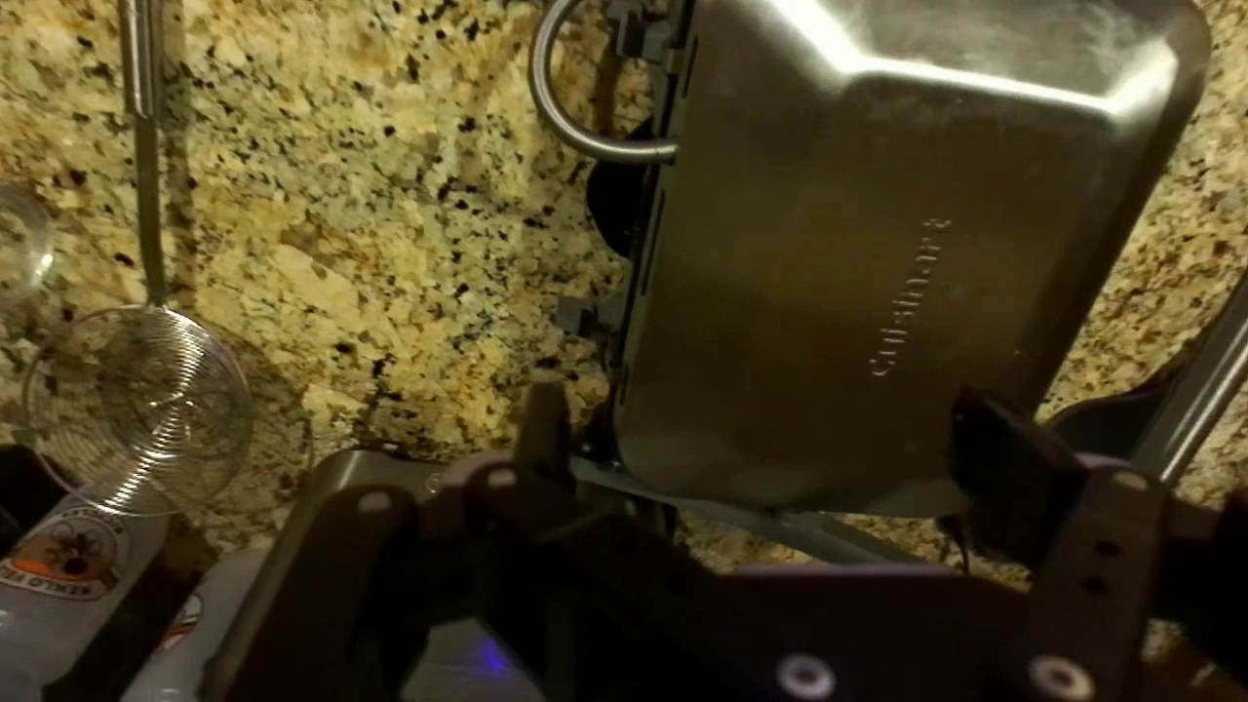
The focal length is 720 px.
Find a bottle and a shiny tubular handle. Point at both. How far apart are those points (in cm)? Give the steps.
Bottle: pixel (71, 568), depth ≈ 46.4 cm
Shiny tubular handle: pixel (608, 149), depth ≈ 32.1 cm
Offset across the image ≈ 42.1 cm
Depth offset = 46.4 - 32.1 = 14.3 cm
Total distance = sqrt(offset across the image^2 + depth offset^2) = sqrt(42.1^2 + 14.3^2) = 44.5 cm
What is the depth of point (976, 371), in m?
0.35
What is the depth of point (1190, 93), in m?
0.30
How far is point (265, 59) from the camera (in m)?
0.41
